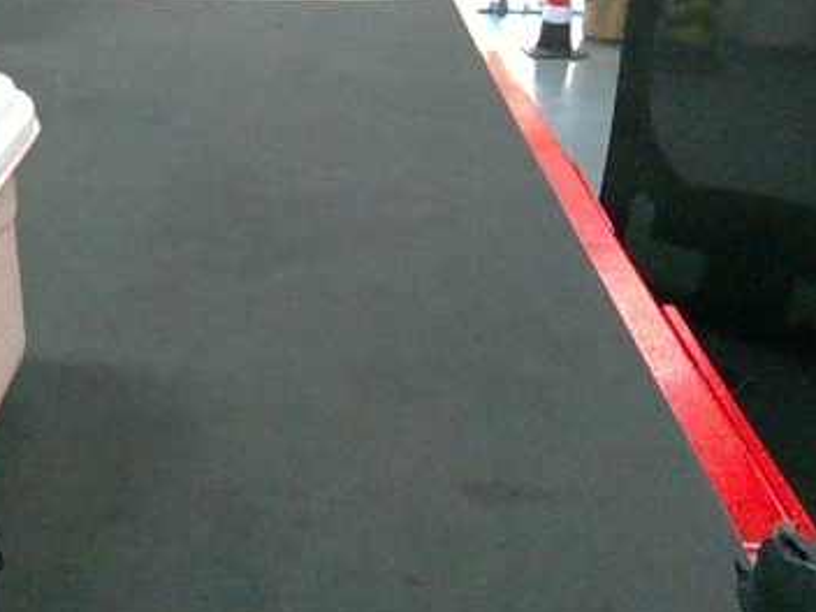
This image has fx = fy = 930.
[INFO] lateral correction for the red edge strip seen at <745, 478>: Right
[INFO] depth of the red edge strip seen at <745, 478>: 455mm
